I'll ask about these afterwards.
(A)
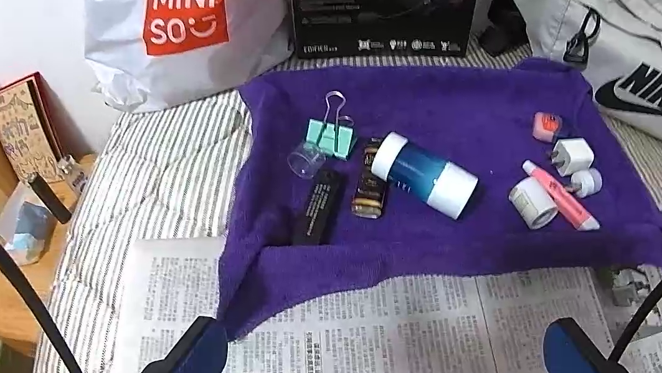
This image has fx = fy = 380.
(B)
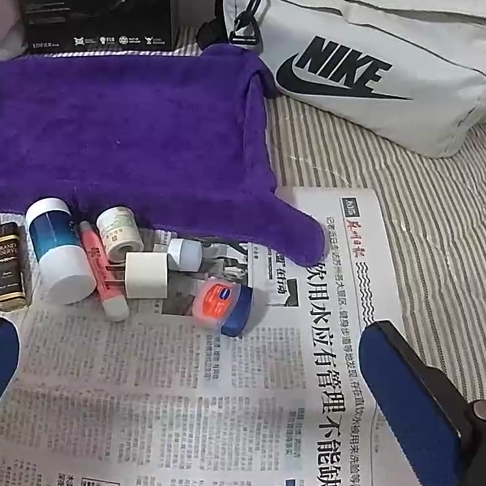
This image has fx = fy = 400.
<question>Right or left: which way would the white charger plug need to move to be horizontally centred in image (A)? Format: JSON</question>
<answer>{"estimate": "left"}</answer>
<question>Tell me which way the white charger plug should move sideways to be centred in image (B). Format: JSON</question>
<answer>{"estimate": "right"}</answer>
